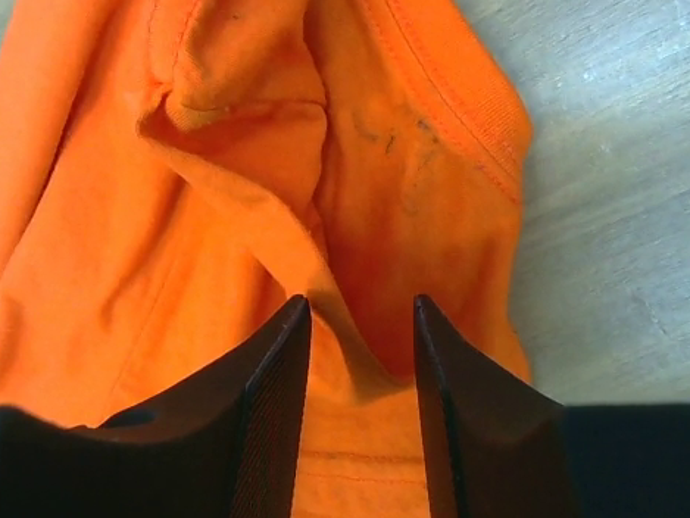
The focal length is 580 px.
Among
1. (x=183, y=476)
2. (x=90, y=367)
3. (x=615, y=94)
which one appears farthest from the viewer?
(x=90, y=367)

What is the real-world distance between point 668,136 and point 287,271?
0.107 metres

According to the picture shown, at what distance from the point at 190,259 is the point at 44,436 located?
14.7 cm

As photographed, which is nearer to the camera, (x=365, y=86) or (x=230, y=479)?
(x=230, y=479)

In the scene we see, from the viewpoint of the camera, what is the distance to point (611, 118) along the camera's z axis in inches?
5.86

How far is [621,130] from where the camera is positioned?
0.149 meters

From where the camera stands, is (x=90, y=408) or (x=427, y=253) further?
(x=90, y=408)

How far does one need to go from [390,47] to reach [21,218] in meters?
0.131

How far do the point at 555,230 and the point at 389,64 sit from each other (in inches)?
2.61

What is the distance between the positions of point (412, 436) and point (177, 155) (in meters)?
0.105

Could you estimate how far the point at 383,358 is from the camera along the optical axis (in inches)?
6.58

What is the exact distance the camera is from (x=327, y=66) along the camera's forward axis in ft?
0.534

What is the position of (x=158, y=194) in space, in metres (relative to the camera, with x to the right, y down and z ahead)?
(-0.057, -0.020, 0.178)

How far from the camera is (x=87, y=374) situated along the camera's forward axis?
20.5 centimetres

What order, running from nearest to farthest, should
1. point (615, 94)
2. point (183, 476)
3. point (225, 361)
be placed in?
point (183, 476) < point (225, 361) < point (615, 94)

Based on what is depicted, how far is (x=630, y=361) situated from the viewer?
0.522ft

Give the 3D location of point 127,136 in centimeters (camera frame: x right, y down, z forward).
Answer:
(-6.5, -3.7, 17.6)

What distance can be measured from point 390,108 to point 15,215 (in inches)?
4.98

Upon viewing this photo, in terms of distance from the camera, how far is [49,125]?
0.583 ft

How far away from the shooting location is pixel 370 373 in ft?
0.520

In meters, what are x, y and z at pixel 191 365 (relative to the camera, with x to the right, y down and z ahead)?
(-0.047, 0.033, 0.183)

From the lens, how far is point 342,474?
18.4cm
